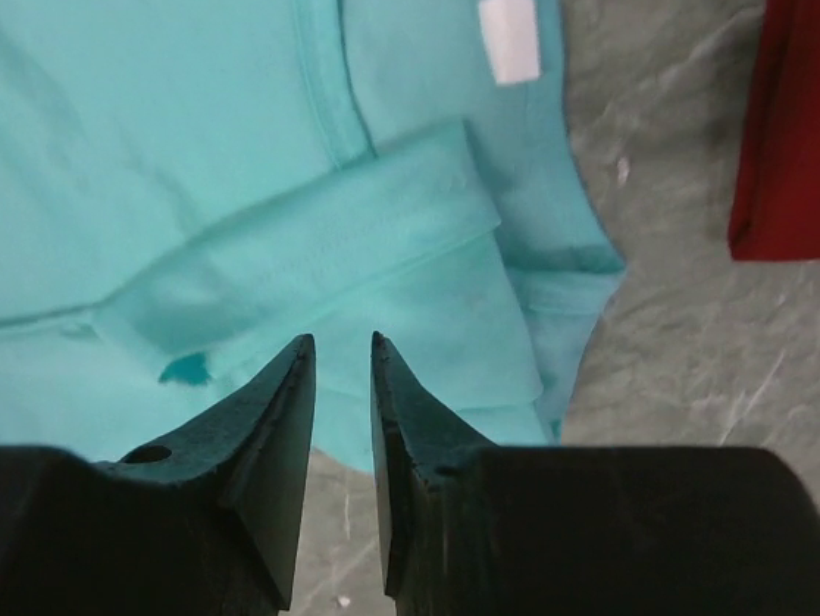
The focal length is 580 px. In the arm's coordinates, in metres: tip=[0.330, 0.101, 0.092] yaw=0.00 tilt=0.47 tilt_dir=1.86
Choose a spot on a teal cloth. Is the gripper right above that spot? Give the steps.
Teal cloth: at (155, 171)
Where the gripper would land: (380, 240)
Gap right in the image ≈ -0.087 m
Gap up in the image ≈ 0.026 m
Image right, in the arm's axes = (cos(yaw), sin(yaw)) = (cos(0.00), sin(0.00)) = (1.000, 0.000)
Image up, in the arm's axes = (-sin(yaw), cos(yaw)) = (0.000, 1.000)
Move = gap right · image right + gap up · image up = -0.087 · (1.000, 0.000) + 0.026 · (0.000, 1.000) = (-0.087, 0.026) m
New position = tip + move = (0.330, 0.101) + (-0.087, 0.026) = (0.243, 0.127) m
Distance to move = √((-0.087)² + 0.026²) = 0.091 m
Lined up (within 0.02 m)? 0.091 ≥ 0.02, so no
